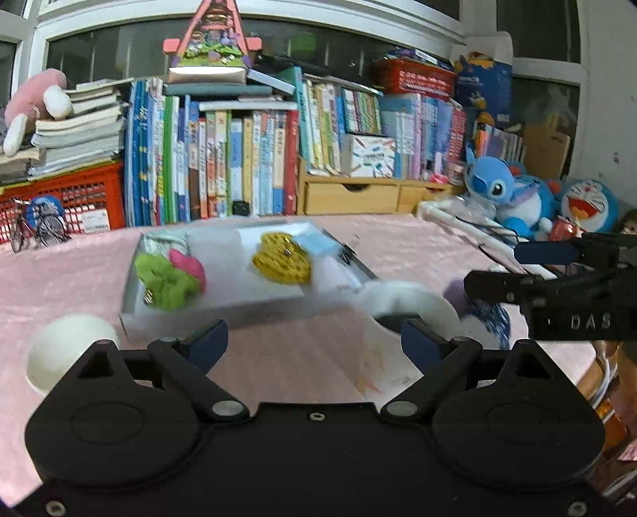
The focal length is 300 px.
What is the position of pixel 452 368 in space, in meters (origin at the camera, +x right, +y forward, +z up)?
(0.039, 0.074, -0.034)

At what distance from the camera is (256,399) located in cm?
22.5

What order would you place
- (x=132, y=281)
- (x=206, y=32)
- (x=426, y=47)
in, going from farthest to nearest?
1. (x=426, y=47)
2. (x=206, y=32)
3. (x=132, y=281)

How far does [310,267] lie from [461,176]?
60.1 centimetres

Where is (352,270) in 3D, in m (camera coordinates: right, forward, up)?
(0.049, 0.407, -0.028)

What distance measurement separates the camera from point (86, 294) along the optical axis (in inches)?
12.05

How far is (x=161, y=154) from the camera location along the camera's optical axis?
1.633ft

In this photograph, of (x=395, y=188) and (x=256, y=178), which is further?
(x=395, y=188)

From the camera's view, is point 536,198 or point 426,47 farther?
point 426,47

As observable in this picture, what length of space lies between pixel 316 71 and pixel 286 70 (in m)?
0.072

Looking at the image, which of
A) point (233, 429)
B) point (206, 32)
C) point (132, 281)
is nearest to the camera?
point (233, 429)

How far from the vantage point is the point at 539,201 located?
601 mm

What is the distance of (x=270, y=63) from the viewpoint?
56.9cm

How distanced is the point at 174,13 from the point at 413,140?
0.707 meters

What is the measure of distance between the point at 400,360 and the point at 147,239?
404 mm

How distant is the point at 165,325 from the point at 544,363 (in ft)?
0.977

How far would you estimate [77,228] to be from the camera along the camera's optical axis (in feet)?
1.468

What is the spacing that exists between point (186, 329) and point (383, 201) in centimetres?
55.5

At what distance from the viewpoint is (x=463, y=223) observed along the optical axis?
594 millimetres

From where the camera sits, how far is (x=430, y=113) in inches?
27.43

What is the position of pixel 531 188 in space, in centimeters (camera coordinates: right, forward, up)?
(55.0, 60.6, 15.8)

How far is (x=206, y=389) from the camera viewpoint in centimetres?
6.5

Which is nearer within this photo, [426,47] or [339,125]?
[339,125]
